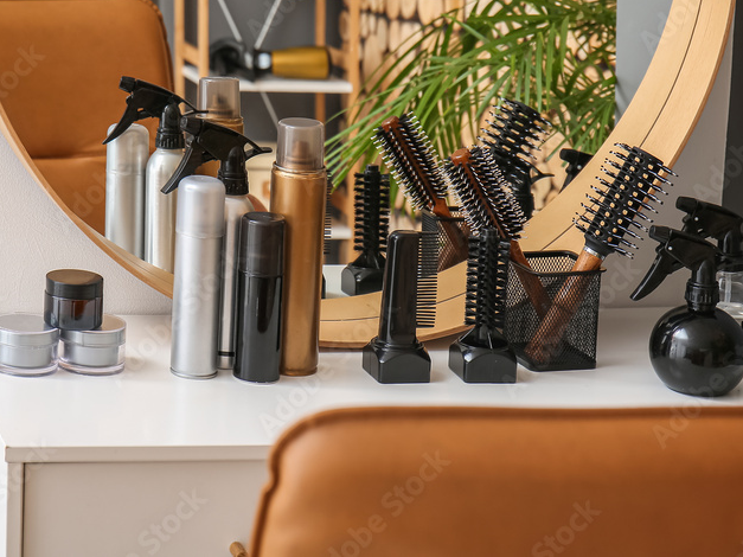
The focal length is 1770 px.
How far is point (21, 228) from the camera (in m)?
1.770
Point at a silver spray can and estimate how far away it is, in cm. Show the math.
Pixel: (197, 277)
Edge pixels: (192, 377), (202, 175)
Apparent size = sqrt((202 - 192)**2 + (377 - 175)**2) = 202 px
Real size ~ 18.5 cm
Distance from the camera = focal length * real size / apparent size = 1770 * 18.5 / 202 = 162.1 cm
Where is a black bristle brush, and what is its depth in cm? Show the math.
Pixel: (604, 232)
Edge pixels: (536, 360), (647, 154)
Apparent size = sqrt((647 - 536)**2 + (360 - 154)**2) = 234 px
Real size ~ 23.0 cm
Distance from the camera = focal length * real size / apparent size = 1770 * 23.0 / 234 = 174.0 cm
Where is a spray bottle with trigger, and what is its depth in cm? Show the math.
Pixel: (236, 204)
Edge pixels: (215, 123), (231, 365)
Apparent size = sqrt((231 - 215)**2 + (365 - 123)**2) = 243 px
Real size ~ 22.8 cm
Distance from the camera = focal length * real size / apparent size = 1770 * 22.8 / 243 = 166.1 cm
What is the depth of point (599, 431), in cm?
130.8
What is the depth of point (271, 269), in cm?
160.9
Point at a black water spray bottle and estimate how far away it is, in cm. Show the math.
Pixel: (695, 324)
Edge pixels: (672, 229), (711, 397)
Apparent size = sqrt((711 - 672)**2 + (397 - 229)**2) = 172 px
Real size ~ 15.9 cm
Distance from the camera = focal length * real size / apparent size = 1770 * 15.9 / 172 = 163.6 cm
